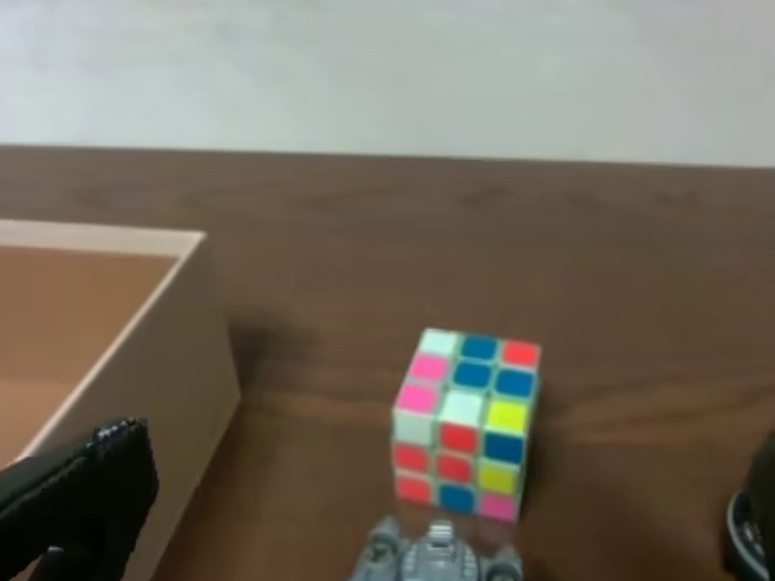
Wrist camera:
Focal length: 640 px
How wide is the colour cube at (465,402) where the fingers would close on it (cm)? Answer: Something like 5.4 cm.
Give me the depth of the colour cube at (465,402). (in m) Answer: Close to 0.262 m.
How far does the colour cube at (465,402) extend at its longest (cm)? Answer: About 7.7 cm, I think.
